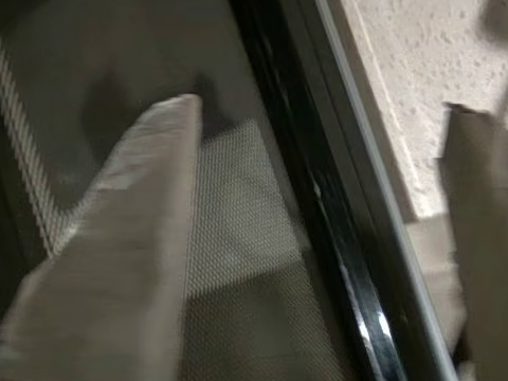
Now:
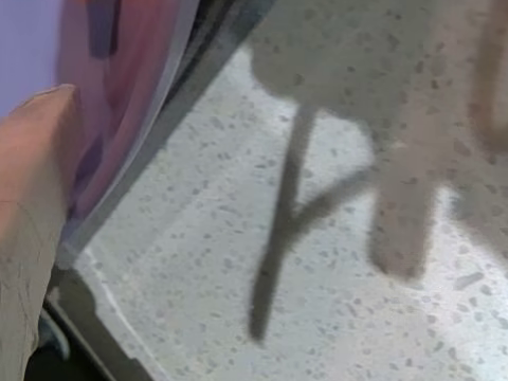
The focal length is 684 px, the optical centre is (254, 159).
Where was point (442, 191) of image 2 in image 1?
out of view
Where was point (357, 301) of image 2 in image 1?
out of view
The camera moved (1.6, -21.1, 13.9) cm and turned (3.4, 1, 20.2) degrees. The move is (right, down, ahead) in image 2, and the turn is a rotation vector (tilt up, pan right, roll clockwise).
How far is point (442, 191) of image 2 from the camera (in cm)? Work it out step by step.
Match in image 1: out of view, so can't triangulate
Estimated depth ~ 17.4 cm
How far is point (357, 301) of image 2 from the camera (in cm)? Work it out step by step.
Match in image 1: out of view, so can't triangulate
Estimated depth ~ 20.0 cm
